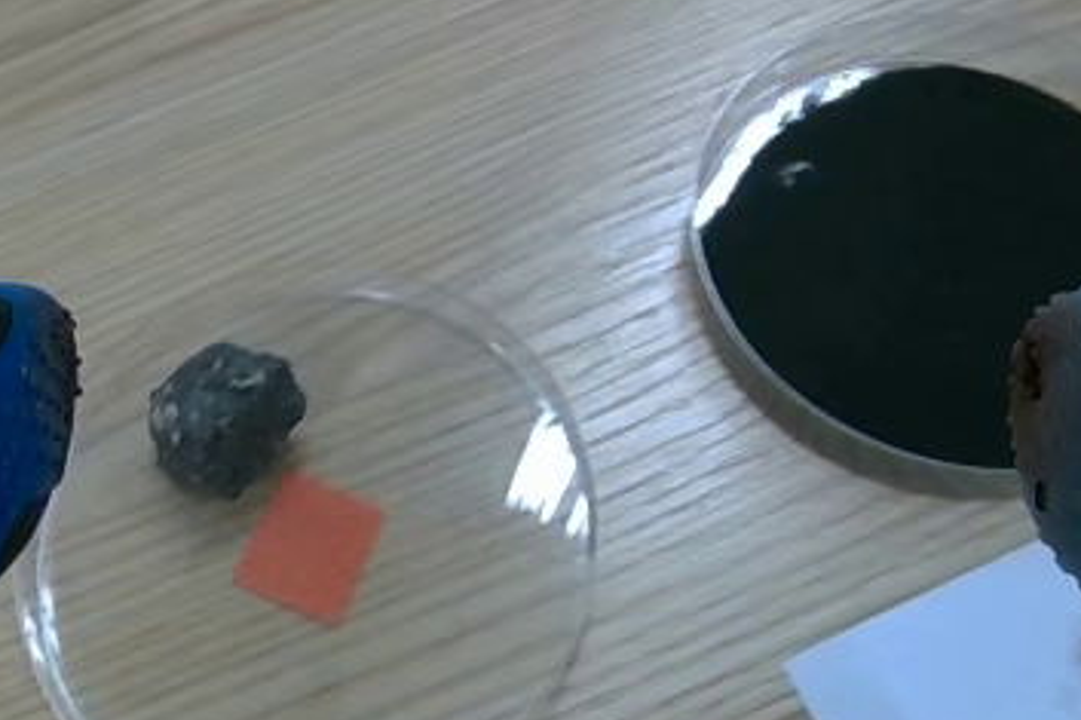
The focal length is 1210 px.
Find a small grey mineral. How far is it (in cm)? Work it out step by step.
Pixel: (222, 415)
Opposite edges: (166, 476), (283, 359)
Apparent size = √((283 - 166)² + (476 - 359)²) = 165 px
Physical size ≈ 2.6 cm
Distance from the camera = focal length · physical size / apparent size = 1210 · 2.6 / 165 = 19.1 cm
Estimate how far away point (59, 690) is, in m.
0.18
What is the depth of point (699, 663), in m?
0.18
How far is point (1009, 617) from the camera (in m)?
0.18
